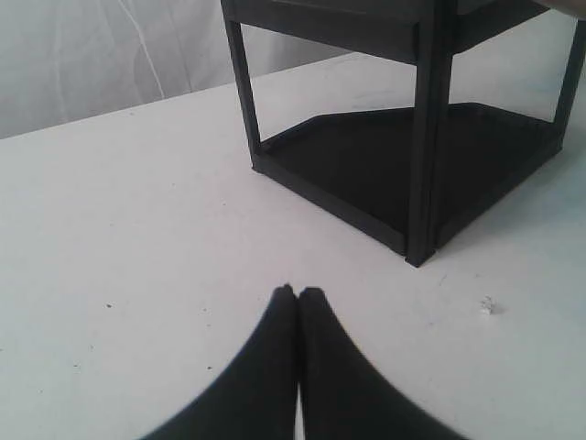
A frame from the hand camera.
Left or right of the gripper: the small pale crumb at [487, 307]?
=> right
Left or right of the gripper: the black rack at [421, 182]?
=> right
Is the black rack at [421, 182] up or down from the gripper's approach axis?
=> down
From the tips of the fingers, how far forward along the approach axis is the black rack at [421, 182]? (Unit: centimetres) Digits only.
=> 18.0
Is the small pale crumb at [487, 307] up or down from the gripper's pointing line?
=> down
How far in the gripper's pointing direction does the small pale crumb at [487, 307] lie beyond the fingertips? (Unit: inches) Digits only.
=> 6.0
